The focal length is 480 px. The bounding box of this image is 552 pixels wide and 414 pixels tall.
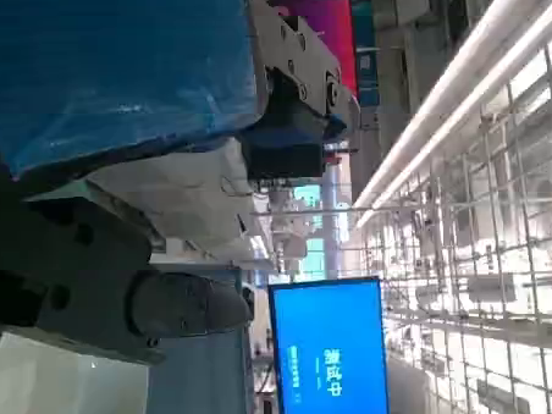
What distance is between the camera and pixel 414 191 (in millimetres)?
5086

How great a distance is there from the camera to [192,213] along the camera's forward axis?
337.5 centimetres

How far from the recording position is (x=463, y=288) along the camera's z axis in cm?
437.2

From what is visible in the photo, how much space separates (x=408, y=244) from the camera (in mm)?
5098

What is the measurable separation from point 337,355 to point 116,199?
2071 millimetres

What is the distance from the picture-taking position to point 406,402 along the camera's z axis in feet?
16.353

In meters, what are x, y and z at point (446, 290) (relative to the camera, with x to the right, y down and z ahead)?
(1.663, 0.813, 4.645)

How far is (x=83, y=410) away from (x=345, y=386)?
113.7 cm

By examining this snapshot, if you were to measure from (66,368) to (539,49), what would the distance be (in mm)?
3524

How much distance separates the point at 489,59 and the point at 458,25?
1112mm

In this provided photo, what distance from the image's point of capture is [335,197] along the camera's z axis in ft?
16.400

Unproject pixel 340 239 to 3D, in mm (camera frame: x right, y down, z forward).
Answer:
(685, 357, 5140)

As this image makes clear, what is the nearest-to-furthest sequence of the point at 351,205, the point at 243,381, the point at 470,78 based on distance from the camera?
1. the point at 243,381
2. the point at 470,78
3. the point at 351,205

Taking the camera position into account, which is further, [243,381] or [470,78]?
[470,78]

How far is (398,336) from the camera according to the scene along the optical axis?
5214mm

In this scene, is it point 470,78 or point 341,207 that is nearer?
point 470,78

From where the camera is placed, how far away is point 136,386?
0.447m

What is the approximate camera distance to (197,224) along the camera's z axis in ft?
12.524

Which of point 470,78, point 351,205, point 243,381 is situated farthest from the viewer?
point 351,205

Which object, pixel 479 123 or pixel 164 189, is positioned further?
pixel 479 123

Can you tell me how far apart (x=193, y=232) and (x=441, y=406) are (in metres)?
3.034

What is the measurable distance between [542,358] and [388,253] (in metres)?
2.083

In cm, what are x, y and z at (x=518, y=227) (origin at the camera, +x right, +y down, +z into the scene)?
(182.3, 15.8, 359.7)
